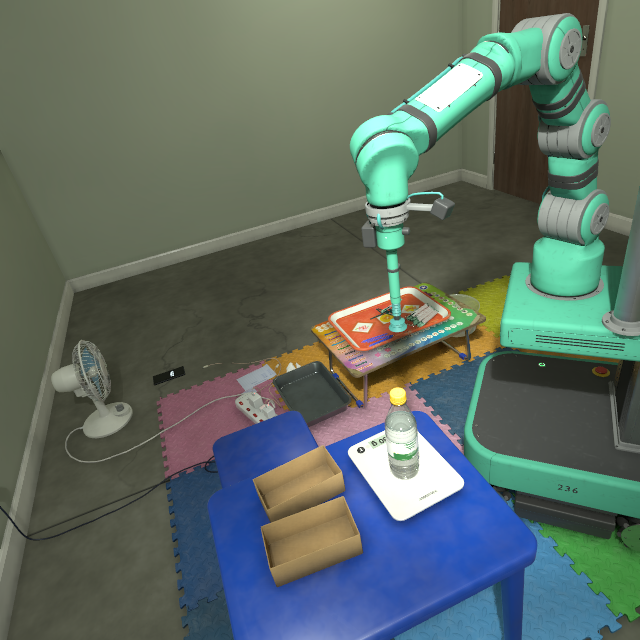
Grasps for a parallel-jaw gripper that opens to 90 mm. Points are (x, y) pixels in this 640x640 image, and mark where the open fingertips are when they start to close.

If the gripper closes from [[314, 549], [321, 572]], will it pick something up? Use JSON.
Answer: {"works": true}

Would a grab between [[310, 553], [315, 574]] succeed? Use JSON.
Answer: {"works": true}

